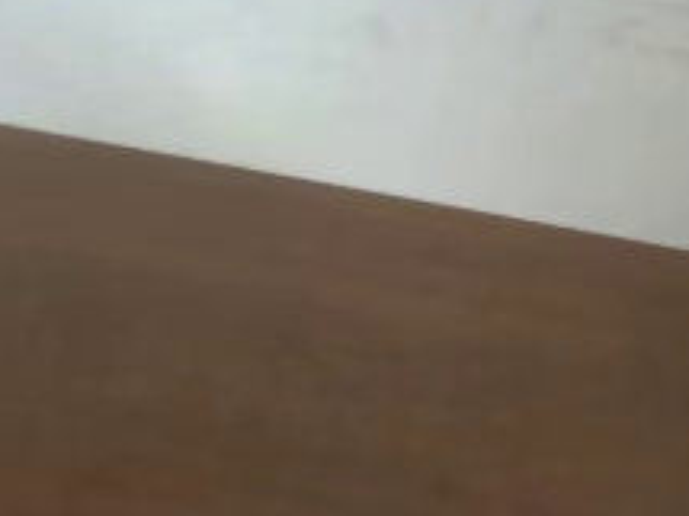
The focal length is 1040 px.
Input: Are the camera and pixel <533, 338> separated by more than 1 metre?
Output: nope
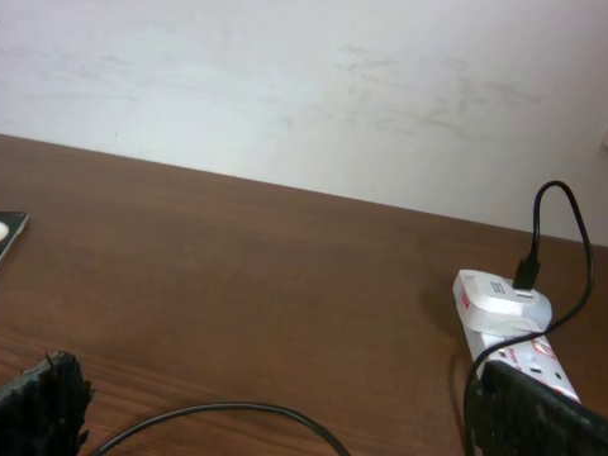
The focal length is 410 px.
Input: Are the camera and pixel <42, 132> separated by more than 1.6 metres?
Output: nope
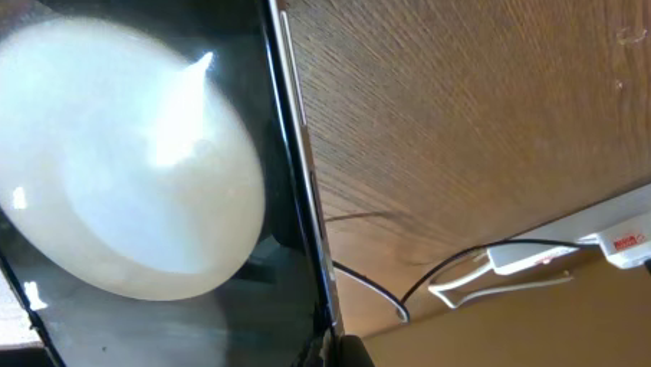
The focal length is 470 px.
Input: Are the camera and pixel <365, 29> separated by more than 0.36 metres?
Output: nope
